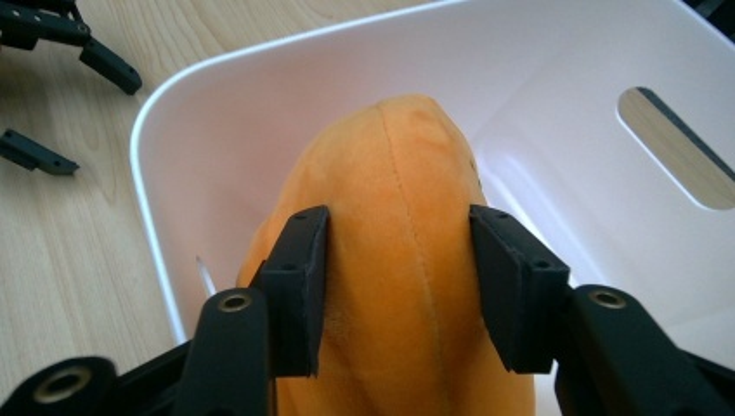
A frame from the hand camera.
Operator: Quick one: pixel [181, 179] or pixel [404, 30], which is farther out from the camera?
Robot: pixel [404, 30]
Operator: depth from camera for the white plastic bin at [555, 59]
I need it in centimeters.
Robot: 23.0
